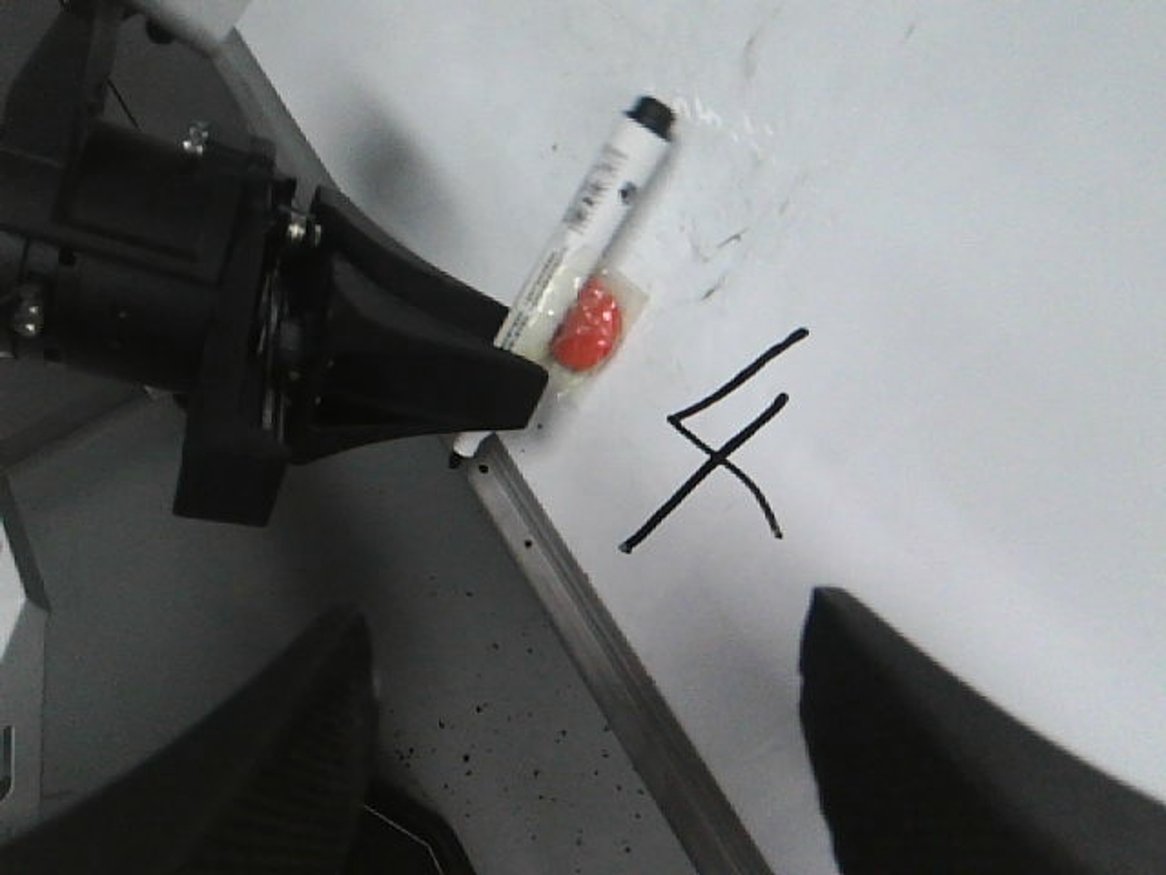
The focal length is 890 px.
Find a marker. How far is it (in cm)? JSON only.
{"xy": [625, 164], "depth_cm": 25.0}
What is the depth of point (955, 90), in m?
0.21
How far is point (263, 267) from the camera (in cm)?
21.4
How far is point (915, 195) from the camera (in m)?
0.22
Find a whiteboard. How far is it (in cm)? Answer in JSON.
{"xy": [920, 183], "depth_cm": 22.0}
